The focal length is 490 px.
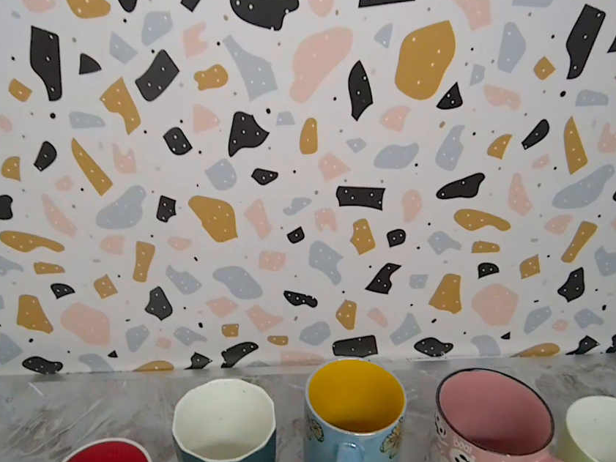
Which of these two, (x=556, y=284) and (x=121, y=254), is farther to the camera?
(x=556, y=284)

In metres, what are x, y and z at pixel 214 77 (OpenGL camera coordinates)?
(-0.092, 0.133, -0.476)

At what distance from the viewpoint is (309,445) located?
1.338 feet

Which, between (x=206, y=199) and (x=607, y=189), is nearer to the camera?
(x=206, y=199)

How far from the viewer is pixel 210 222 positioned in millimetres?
537

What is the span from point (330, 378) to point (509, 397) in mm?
151

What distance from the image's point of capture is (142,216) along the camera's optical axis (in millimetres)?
523

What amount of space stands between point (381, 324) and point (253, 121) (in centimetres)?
28.7

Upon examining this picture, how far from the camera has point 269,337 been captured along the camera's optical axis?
0.610 m

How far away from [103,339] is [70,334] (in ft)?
0.130

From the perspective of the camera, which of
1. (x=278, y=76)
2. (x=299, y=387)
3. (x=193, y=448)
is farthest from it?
(x=299, y=387)

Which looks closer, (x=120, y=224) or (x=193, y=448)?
(x=193, y=448)

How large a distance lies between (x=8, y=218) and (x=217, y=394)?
0.297m

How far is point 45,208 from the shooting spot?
50.7 cm

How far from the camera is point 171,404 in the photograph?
54.0 cm

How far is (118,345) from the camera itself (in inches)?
23.26

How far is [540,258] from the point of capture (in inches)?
23.75

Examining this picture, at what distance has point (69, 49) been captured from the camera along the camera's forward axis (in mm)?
448

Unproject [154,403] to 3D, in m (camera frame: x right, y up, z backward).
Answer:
(-0.178, -0.187, -0.539)

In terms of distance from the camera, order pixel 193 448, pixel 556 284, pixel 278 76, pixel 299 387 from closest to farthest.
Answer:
pixel 193 448 → pixel 278 76 → pixel 299 387 → pixel 556 284

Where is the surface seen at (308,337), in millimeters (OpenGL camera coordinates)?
(-3, -128, -617)

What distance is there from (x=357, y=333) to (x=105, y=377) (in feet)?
1.050

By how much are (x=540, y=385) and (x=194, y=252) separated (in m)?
0.426
